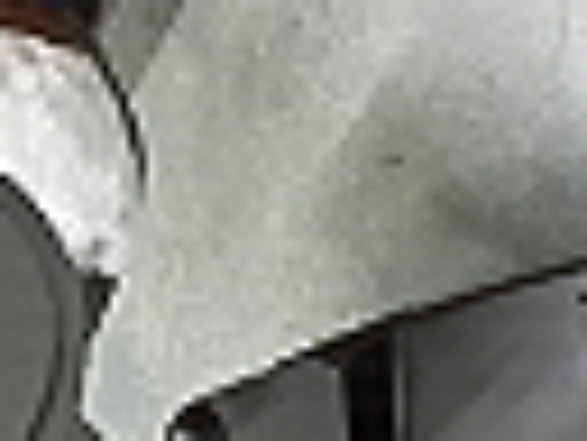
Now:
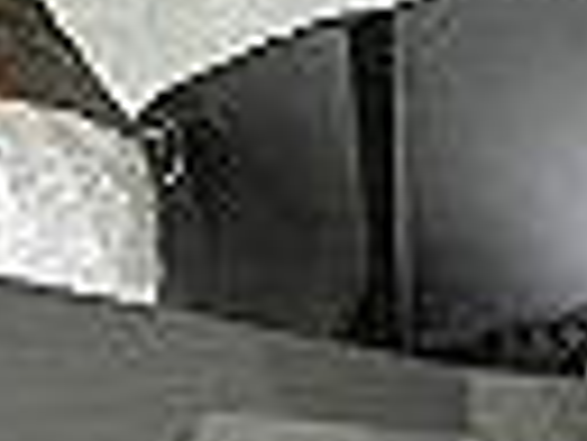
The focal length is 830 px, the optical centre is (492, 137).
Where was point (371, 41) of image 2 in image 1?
[370, 372]
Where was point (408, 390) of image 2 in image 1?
out of view
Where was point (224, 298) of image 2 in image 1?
out of view
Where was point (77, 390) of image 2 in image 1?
out of view
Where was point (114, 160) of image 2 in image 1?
out of view
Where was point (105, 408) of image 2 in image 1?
out of view
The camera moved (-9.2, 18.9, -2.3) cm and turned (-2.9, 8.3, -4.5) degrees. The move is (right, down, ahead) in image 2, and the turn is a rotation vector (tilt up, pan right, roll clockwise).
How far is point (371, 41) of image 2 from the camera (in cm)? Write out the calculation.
In image 1: (370, 372)
Lens distortion: small
Without the rotation = (370, 372) rotated by (2.9, -8.3, 4.5) degrees = (229, 319)
Parallax in y = 319 - 41 = 278 px
Pixels from centre = 319 - 137 = 182 px
Depth = (focal length * move down - pixels from centre * move ahead) / parallax = (830 * 18.9 - 182 * (-2.3)) / 278 = (15687 - (-418.6)) / 278 = 16105.6 / 278 = 57.9 cm
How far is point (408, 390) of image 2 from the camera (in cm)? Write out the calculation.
In image 1: out of view, so can't triangulate
Depth by eye ~ 26.8 cm
